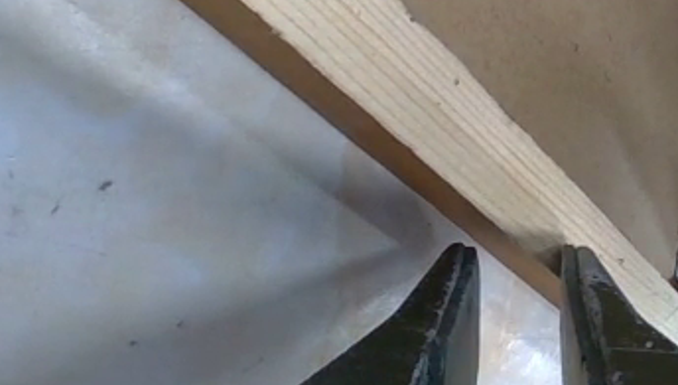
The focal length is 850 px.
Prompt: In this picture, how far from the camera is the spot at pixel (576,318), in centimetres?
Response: 12.2 centimetres.

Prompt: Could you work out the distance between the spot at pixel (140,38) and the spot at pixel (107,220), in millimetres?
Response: 24 millimetres.

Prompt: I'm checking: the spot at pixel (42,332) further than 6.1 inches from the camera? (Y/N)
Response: N.

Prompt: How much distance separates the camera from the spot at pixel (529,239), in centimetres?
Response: 14.2 centimetres.

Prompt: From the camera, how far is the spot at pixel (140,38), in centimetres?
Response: 11.6 centimetres.

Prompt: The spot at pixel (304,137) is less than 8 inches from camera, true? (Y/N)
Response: Y.

